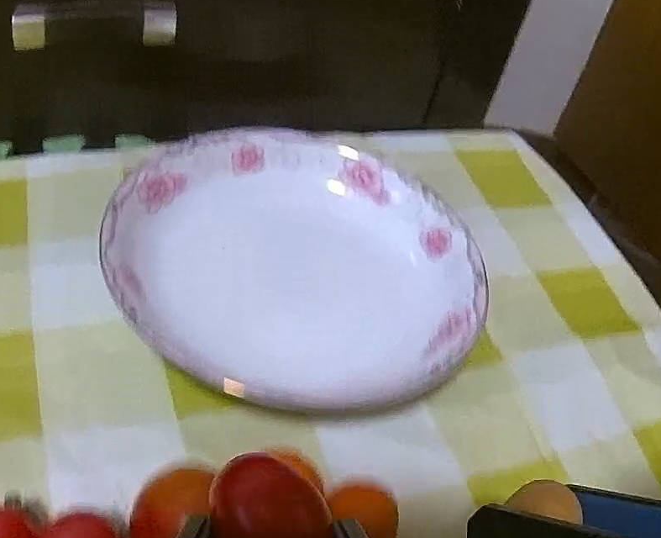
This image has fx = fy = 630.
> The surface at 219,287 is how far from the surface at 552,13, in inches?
I'd say 32in.
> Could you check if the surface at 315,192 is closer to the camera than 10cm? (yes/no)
No.
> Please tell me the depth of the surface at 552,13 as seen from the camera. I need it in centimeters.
Approximately 86cm.
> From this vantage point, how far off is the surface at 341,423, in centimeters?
It's 26cm away.
